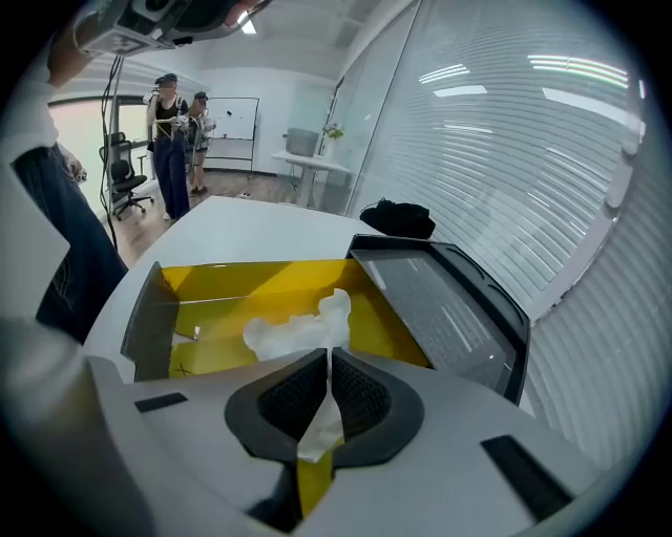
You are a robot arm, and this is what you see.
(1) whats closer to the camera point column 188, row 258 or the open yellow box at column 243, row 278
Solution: the open yellow box at column 243, row 278
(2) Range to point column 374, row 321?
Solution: 17.5 cm
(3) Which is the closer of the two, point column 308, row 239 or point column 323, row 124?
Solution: point column 308, row 239
